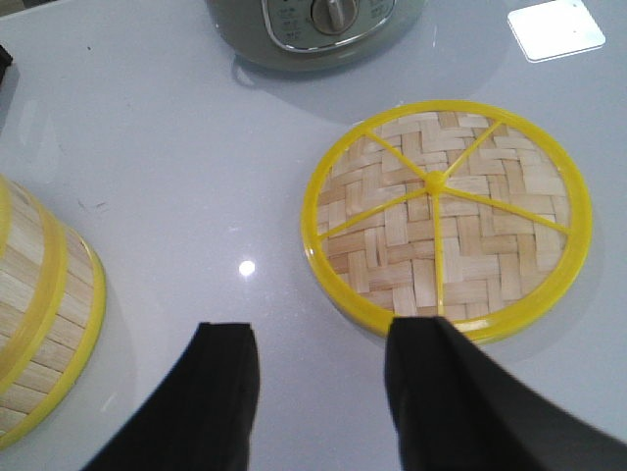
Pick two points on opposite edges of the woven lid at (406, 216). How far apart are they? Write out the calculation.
True span ~ 21.6 cm
Edges: (302, 210), (591, 228)
Span in the image = sqrt((591 - 302)**2 + (228 - 210)**2) = 290 px
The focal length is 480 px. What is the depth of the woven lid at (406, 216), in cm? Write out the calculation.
Depth = focal length * true span / span in the image = 480 * 21.6 / 290 = 35.8 cm
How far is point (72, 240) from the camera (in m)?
0.413
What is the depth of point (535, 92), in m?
0.448
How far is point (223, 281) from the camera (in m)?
0.411
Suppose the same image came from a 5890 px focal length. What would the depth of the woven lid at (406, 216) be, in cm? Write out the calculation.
Depth = focal length * true span / span in the image = 5890 * 21.6 / 290 = 438.7 cm
